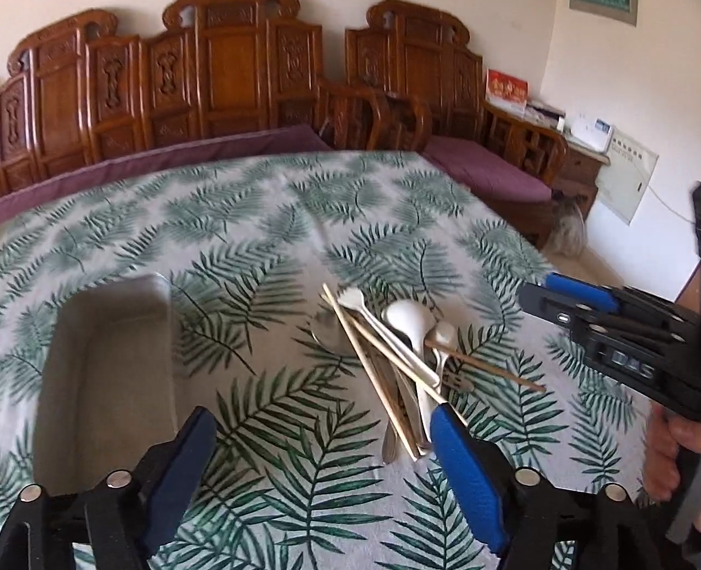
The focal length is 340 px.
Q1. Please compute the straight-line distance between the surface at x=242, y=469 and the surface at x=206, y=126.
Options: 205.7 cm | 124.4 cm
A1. 124.4 cm

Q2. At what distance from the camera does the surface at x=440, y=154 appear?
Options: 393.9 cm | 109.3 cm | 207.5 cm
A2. 109.3 cm

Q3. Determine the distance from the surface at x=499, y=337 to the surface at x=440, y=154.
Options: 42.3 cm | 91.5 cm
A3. 91.5 cm

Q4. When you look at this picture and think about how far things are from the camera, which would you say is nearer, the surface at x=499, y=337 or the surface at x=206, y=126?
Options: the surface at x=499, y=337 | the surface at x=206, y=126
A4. the surface at x=499, y=337

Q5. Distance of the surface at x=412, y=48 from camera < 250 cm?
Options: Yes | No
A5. Yes

